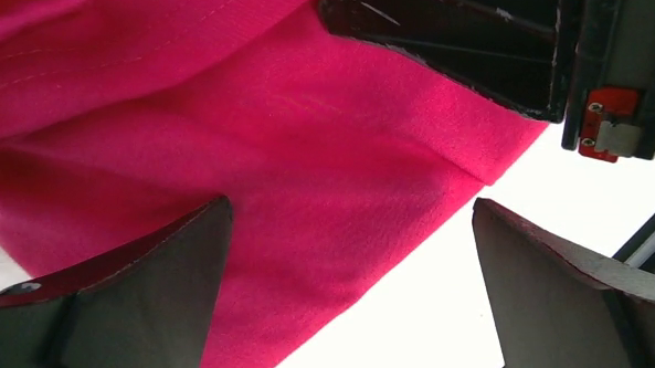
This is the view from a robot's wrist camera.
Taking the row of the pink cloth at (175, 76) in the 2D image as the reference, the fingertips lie below it.
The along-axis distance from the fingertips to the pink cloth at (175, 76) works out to 2 cm.
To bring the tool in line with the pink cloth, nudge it left.
